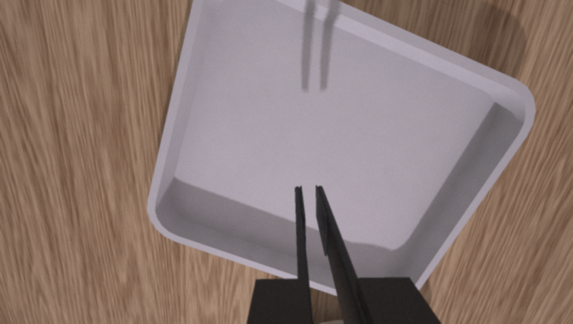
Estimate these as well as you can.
<question>Checking: how far is the tray at (332, 127) from point (386, 180)? Roughly is fine.</question>
<answer>It comes to 63 mm.</answer>
<question>Checking: how far is point (474, 121) from point (185, 167)? Roughly is fine.</question>
<answer>It comes to 228 mm.</answer>
<question>Checking: how far is point (34, 102) from point (201, 45)? Roughly is fine.</question>
<answer>It comes to 149 mm.</answer>
<question>Checking: how far is point (170, 43) from point (494, 197)? Roughly is fine.</question>
<answer>It comes to 286 mm.</answer>
<question>Which of point (201, 45) and point (34, 102) is the camera farther from?</question>
<answer>Point (34, 102), by depth.</answer>
